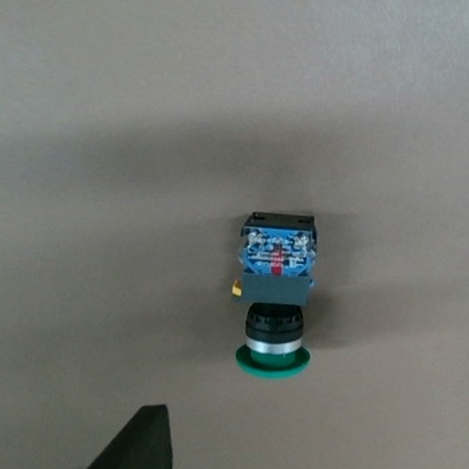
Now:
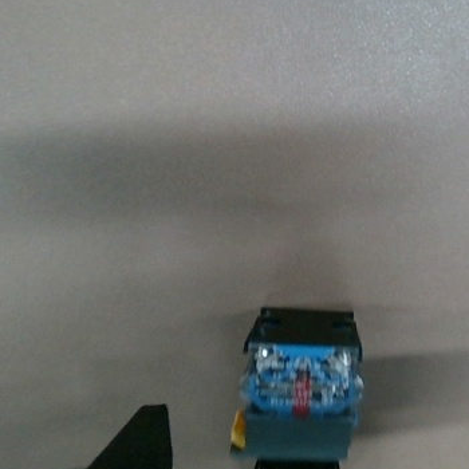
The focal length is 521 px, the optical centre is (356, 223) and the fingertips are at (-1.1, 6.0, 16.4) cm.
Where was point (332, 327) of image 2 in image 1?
[298, 222]
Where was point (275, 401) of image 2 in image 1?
[260, 264]
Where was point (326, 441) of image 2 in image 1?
[293, 291]
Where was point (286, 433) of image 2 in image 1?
[267, 285]
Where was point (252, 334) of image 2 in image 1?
[246, 223]
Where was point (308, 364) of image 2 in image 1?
[281, 241]
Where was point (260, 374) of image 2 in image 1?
[251, 246]
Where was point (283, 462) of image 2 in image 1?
[265, 304]
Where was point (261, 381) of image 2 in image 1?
[251, 251]
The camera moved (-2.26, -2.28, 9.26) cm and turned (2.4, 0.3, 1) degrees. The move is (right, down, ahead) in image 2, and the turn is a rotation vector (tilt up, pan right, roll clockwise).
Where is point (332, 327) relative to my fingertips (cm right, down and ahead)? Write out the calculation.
Match in image 1: (298, 222)
Lens distortion: small
Corrected for the turn = (298, 222) rotated by (-2.4, -0.3, -1) degrees = (295, 245)
Parallax in y = 245 - 327 = -82 px
Pixels from centre = 245 - 223 = 22 px
Depth = (focal length · move down - pixels from centre · move ahead) / parallax = (521 · (-2.28) - 22 · 9.26) / (-82) = (-1187.88 - 203.72) / (-82) = -1391.6 / (-82) = 17.0 cm
Right of the camera = (x - centre x) · depth / focal length = (332 - 356) · 17.0 / 521 = -0.8 cm
Down from the camera = (y - centre y) · depth / focal length = (327 - 223) · 17.0 / 521 = 3.4 cm
Offset = (right, down, depth) - fingertips = (-0.8, 3.4, 17.0) - (-1.1, 6.0, 16.4) = (0.3, -2.6, 0.6) cm
Between the fingers? no
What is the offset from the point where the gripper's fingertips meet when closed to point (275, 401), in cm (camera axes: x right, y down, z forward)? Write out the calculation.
Match in image 1: (260, 264)
Lens distortion: small
Corrected for the turn = (260, 264) rotated by (-2.4, -0.3, -1) degrees = (258, 288)
Parallax in y = 288 - 401 = -113 px
Pixels from centre = 288 - 223 = 65 px
Depth = (focal length · move down - pixels from centre · move ahead) / parallax = (521 · (-2.28) - 65 · 9.26) / (-113) = (-1187.88 - 601.9) / (-113) = -1789.78 / (-113) = 15.8 cm
Right of the camera = (x - centre x) · depth / focal length = (275 - 356) · 15.8 / 521 = -2.5 cm
Down from the camera = (y - centre y) · depth / focal length = (401 - 223) · 15.8 / 521 = 5.4 cm
Offset = (right, down, depth) - fingertips = (-2.5, 5.4, 15.8) - (-1.1, 6.0, 16.4) = (-1.4, -0.6, -0.6) cm
Between the fingers? yes
